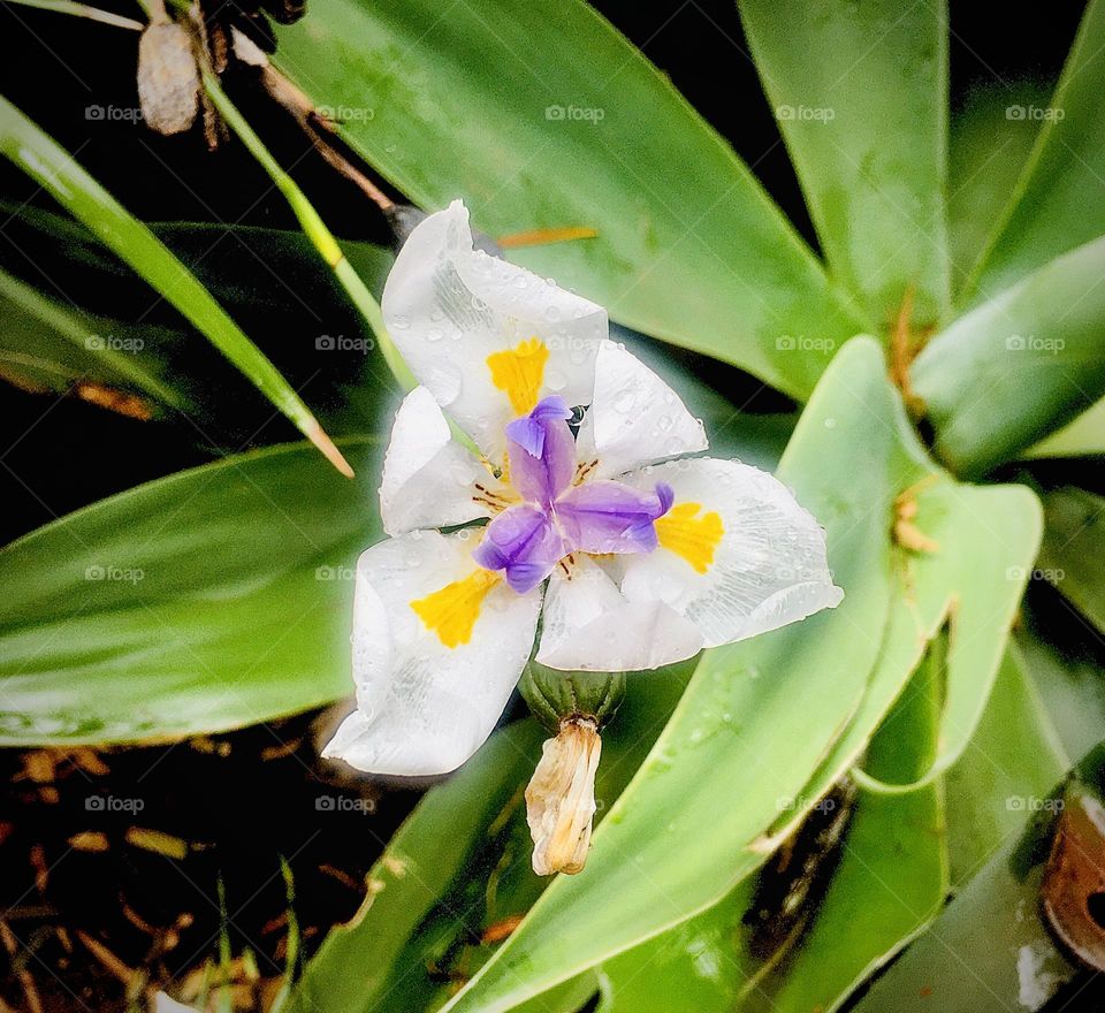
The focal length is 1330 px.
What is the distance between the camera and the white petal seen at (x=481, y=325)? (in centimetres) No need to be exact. Approx. 20 centimetres
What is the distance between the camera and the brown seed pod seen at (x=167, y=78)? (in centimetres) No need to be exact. Approx. 23 centimetres
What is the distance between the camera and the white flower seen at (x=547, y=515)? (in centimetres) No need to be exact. Approx. 20 centimetres
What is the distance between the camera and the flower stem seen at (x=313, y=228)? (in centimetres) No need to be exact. Approx. 21 centimetres
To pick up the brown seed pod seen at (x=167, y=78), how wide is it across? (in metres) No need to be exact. Approx. 0.01 metres
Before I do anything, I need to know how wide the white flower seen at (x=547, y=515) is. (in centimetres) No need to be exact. Approx. 8 centimetres
